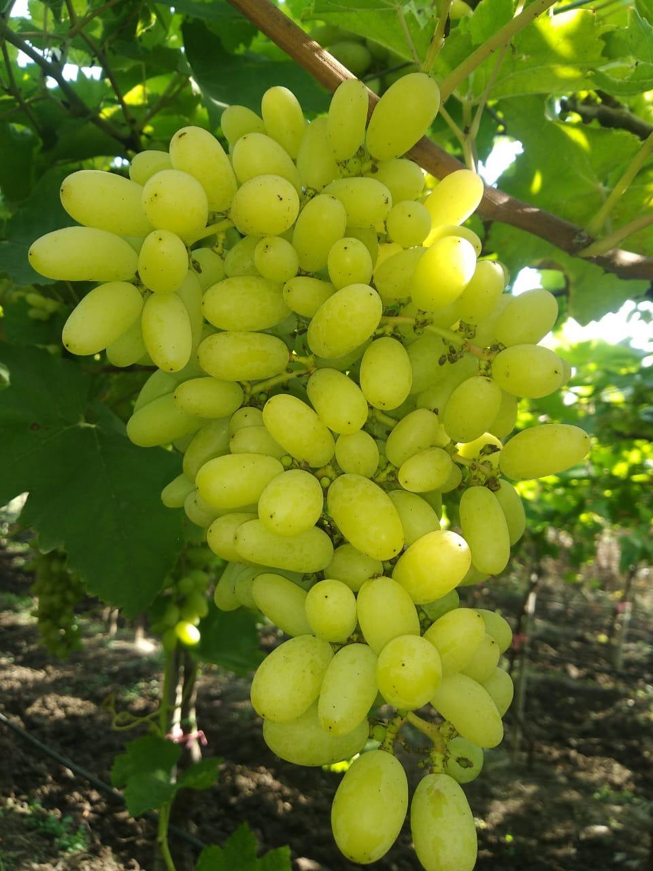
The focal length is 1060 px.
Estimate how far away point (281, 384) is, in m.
0.29
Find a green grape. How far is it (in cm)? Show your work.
Position in the image: (370, 806)
Edge pixels: (356, 861), (384, 751)
Apparent size = sqrt((384 - 356)^2 + (861 - 751)^2) = 114 px
Real size: about 2.7 cm
Distance = focal length * real size / apparent size = 1060 * 2.7 / 114 = 25.1 cm
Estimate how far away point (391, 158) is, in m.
0.29
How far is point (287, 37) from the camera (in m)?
0.29
